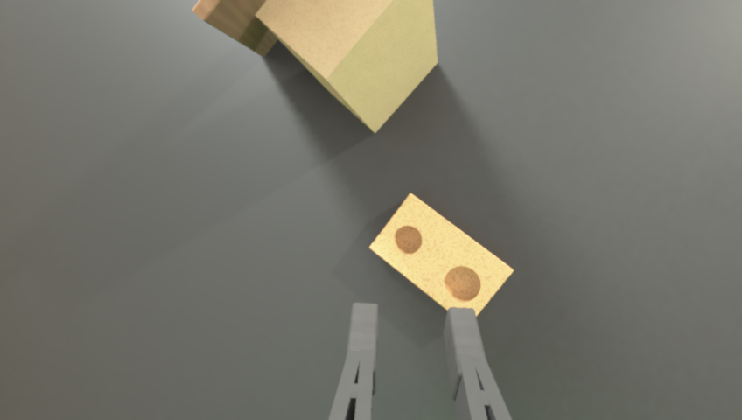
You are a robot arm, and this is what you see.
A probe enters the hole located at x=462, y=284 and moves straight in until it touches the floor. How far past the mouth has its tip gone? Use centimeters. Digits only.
0.9
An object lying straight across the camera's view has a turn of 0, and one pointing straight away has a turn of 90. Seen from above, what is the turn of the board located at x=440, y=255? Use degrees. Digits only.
37
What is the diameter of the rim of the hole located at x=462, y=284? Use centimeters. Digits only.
2.2
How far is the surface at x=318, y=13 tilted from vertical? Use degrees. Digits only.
90
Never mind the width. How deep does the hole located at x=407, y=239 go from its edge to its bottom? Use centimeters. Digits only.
1.0
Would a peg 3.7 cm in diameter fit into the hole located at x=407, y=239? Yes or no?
no
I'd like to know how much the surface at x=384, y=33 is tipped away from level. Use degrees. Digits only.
90
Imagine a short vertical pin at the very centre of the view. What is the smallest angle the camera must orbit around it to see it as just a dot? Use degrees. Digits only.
12
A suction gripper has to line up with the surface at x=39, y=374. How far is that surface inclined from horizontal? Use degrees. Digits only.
0
